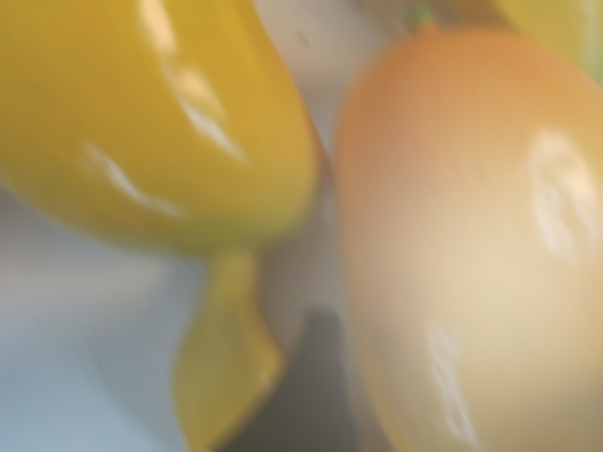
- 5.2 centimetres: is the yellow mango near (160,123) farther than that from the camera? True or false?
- true
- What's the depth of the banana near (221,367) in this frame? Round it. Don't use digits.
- fifteen centimetres
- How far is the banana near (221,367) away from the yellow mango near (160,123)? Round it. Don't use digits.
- eight centimetres
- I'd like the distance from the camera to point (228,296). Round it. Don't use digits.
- fourteen centimetres
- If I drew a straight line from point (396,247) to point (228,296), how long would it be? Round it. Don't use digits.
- six centimetres
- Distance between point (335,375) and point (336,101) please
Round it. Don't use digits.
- eight centimetres
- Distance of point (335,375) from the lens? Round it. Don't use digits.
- eight centimetres
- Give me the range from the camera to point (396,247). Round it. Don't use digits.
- ten centimetres
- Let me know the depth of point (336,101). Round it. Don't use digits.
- fourteen centimetres
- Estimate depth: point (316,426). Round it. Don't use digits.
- seven centimetres
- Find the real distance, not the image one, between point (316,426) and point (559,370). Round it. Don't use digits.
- six centimetres
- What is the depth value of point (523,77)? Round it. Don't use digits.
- ten centimetres
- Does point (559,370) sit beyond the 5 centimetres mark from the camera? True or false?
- true
